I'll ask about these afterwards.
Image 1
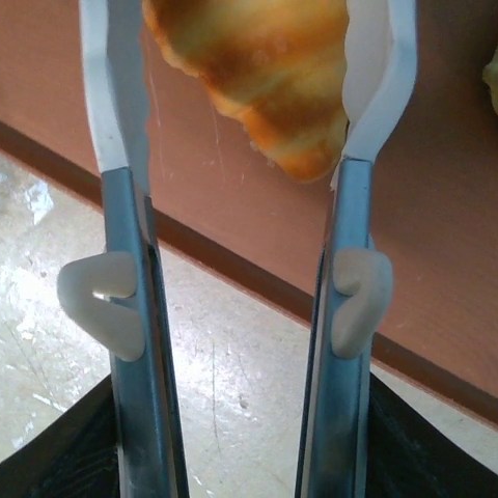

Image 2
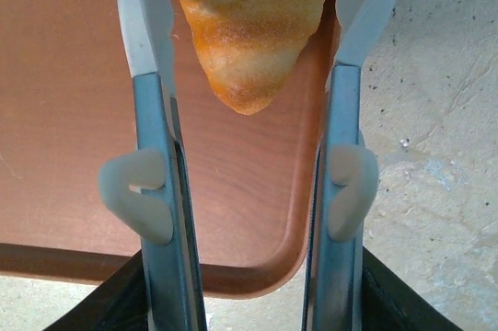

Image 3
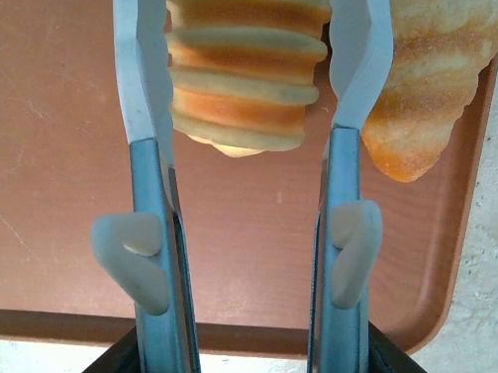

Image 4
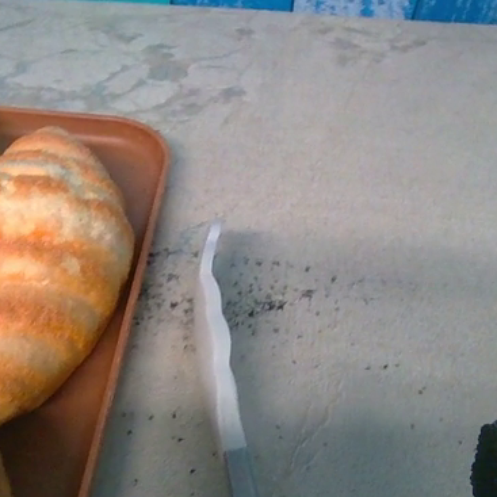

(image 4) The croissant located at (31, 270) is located 9.9cm from the end effector's fingertips.
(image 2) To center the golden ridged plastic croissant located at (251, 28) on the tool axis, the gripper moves 0.1cm to the left and 4.8cm up.
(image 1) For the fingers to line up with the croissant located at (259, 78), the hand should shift 0.6cm to the right.
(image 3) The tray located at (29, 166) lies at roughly 18.5cm from the camera.
